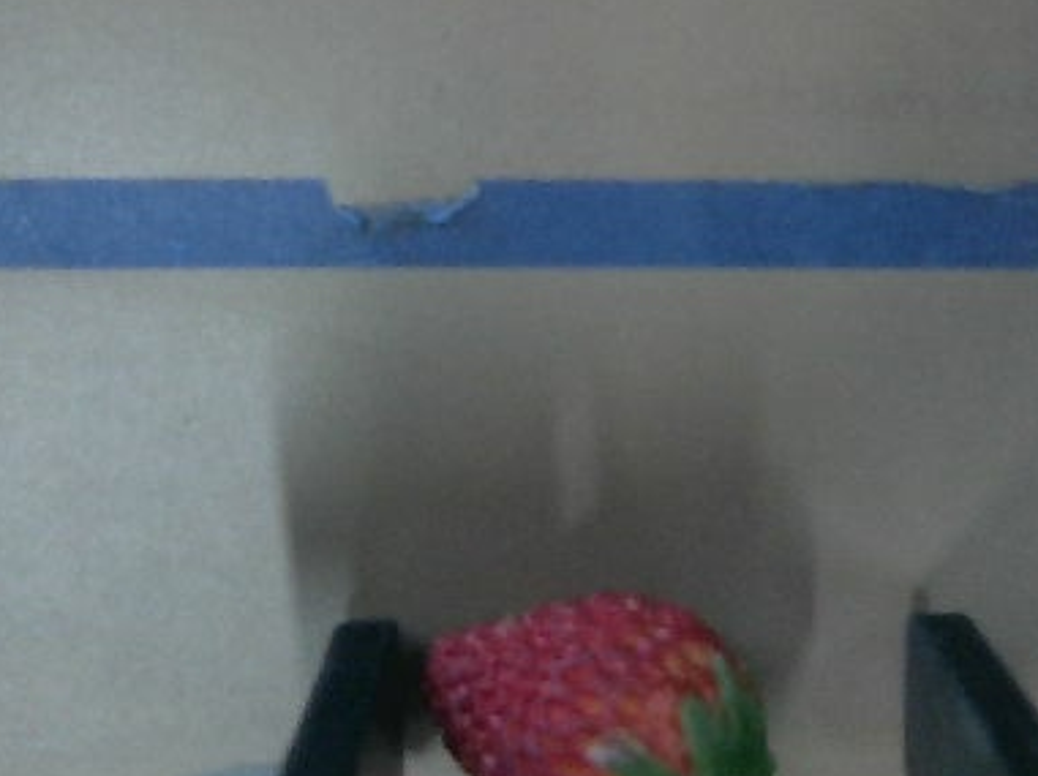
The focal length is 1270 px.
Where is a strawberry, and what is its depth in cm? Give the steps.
Location: (600, 720)
Opposite edges: (445, 735), (764, 735)
Size in pixels = 764 - 445 = 319 px
Real size ≈ 3.4 cm
Depth = focal length × real size / size in pixels = 1270 × 3.4 / 319 = 13.5 cm
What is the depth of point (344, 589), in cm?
14.8
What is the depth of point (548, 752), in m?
0.124
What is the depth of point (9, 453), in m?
0.144
